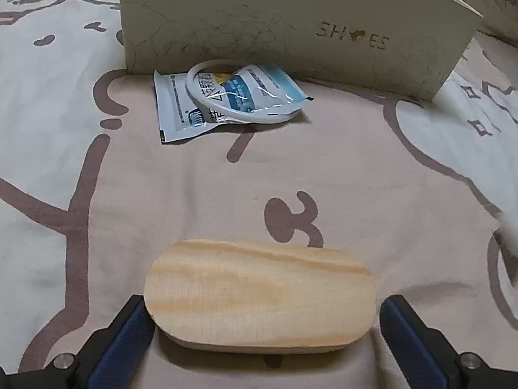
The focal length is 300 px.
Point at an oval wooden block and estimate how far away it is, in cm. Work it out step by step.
Location: (236, 297)
Edge pixels: (257, 352), (262, 243)
Span in pixels = sqrt((262 - 257)^2 + (352 - 243)^2) = 109 px
Real span ≈ 3.8 cm
Depth = focal length * real span / span in pixels = 300 * 3.8 / 109 = 10.5 cm
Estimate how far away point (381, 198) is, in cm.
16.7
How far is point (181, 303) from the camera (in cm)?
9.5
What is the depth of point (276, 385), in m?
0.10
